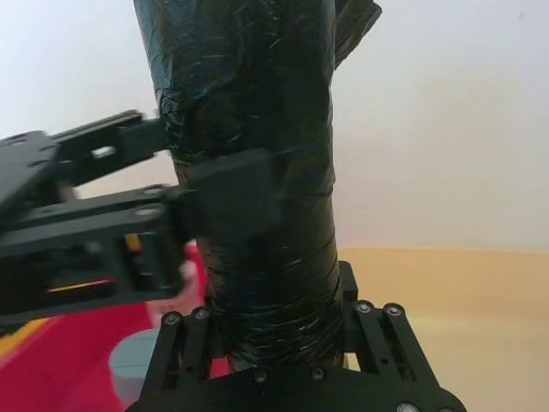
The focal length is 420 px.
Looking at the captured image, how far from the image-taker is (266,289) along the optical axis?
0.124m

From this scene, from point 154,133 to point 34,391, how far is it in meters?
0.277

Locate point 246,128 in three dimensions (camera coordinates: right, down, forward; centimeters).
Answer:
(-0.7, -1.9, 9.9)

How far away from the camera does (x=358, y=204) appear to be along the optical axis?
44.5 centimetres

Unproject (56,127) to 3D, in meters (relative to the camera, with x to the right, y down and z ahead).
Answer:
(-0.273, -0.099, 0.512)

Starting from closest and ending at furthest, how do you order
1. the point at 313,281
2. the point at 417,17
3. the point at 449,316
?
the point at 313,281
the point at 417,17
the point at 449,316

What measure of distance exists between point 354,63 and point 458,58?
91 mm

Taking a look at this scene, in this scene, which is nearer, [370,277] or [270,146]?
[270,146]

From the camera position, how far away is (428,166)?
41.1cm

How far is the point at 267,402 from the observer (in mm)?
107

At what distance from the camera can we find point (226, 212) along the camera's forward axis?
0.100 metres

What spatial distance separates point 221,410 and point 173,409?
1.2 centimetres

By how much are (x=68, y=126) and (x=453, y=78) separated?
437 millimetres

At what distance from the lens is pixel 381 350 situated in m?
0.131

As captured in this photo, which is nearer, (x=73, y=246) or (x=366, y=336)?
(x=73, y=246)

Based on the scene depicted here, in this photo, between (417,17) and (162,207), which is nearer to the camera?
(162,207)

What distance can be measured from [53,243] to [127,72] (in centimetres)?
42.8

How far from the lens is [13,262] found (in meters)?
0.083

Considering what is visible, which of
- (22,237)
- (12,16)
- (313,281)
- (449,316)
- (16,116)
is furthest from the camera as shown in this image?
(16,116)

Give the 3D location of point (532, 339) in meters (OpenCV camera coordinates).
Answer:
(0.232, 0.119, 0.382)

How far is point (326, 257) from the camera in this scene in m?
0.129

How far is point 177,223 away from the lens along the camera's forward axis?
101 millimetres
